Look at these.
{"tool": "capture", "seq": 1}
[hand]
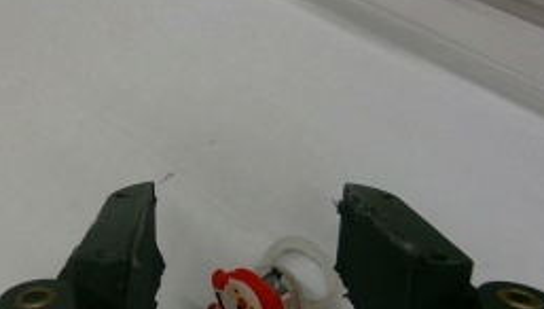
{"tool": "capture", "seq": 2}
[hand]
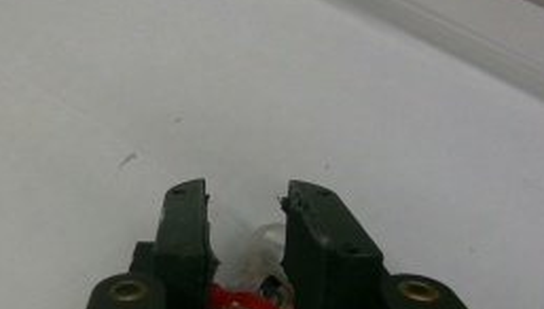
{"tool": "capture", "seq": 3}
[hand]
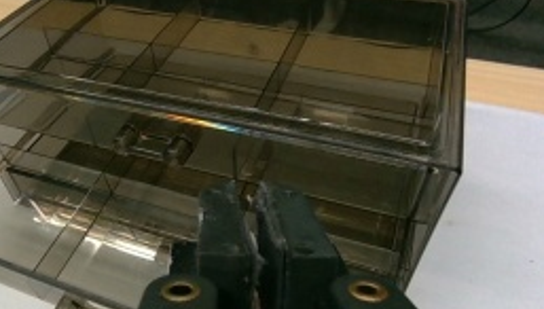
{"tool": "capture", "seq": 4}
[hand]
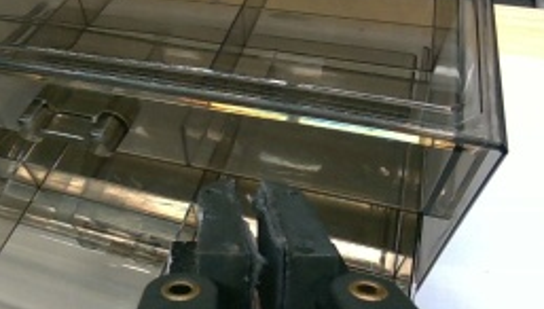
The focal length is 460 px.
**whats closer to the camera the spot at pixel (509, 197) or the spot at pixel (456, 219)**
spot at pixel (456, 219)

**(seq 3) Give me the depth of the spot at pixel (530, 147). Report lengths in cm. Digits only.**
32.9

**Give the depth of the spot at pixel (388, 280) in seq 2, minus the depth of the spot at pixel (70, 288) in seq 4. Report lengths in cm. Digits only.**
-12.0

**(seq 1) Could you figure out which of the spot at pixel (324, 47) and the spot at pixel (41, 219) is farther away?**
spot at pixel (324, 47)

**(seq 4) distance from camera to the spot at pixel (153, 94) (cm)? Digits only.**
12.5

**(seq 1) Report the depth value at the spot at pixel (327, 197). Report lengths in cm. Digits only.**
13.9

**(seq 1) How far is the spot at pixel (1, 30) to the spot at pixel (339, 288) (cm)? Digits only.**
15.6

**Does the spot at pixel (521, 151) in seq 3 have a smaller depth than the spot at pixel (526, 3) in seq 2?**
no

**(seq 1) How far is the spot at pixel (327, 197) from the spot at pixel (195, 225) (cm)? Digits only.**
3.9

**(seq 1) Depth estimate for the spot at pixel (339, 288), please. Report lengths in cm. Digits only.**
12.3

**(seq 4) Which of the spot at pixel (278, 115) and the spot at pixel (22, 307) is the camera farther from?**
spot at pixel (22, 307)

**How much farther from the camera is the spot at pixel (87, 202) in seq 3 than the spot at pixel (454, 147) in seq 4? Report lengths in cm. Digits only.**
13.2

